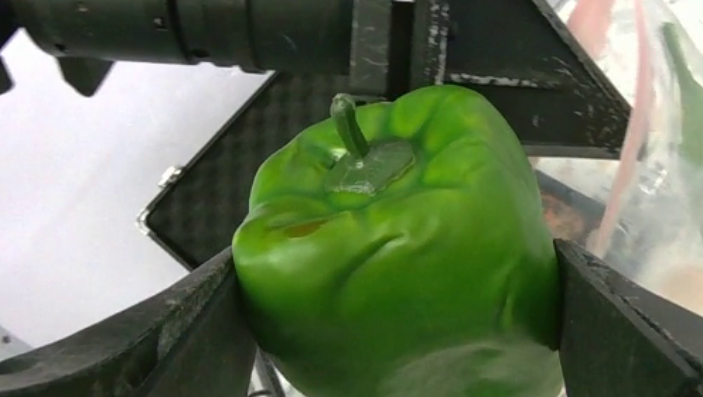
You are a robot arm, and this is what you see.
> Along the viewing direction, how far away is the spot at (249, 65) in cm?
approx. 19.7 cm
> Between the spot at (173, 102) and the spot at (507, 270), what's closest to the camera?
the spot at (507, 270)
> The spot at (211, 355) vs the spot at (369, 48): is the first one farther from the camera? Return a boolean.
false
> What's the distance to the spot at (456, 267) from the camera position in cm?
approx. 11.5 cm
